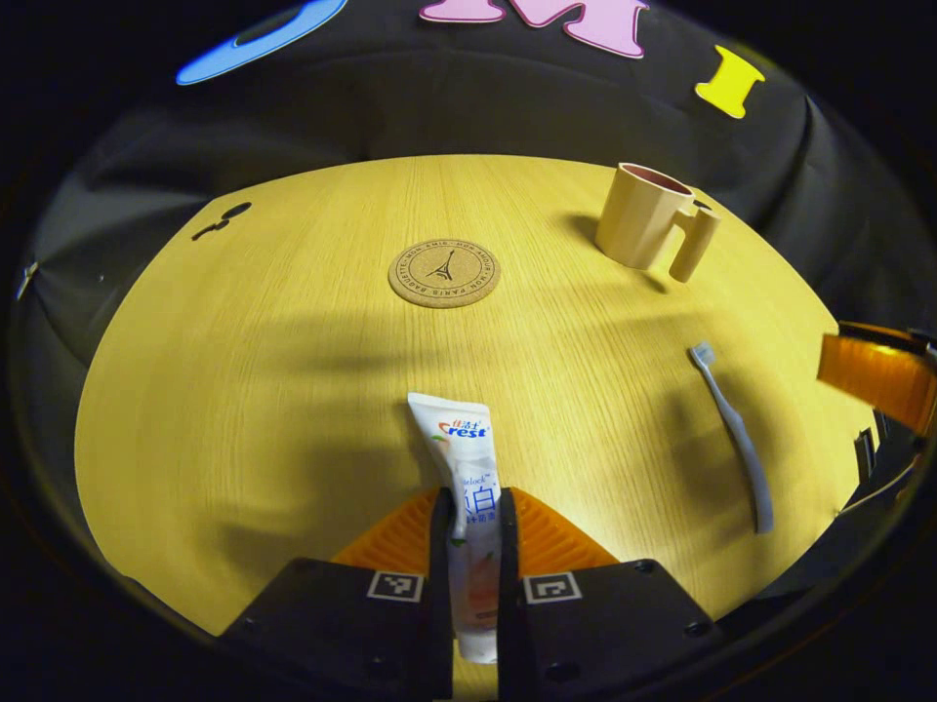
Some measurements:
Input: If this photo were flipped upside down, would the cup appear above the toothpaste?
Output: no
Input: After a quarter turn clockwise of the image, which of the cup or the toothpaste lies closer to the left edge?
Output: the toothpaste
Input: If the camera faces along -z, as in OpenGL, which would have the smaller z coordinate, the cup or the toothpaste?
Output: the cup
Input: If the toothpaste is going to bump into the cup by moving sideways, it has to move which way in the picture, left or right?
Output: right
Input: Which would a vertical shutter slit moving right-to-left across the frame expose first, the toothpaste or the cup?
Output: the cup
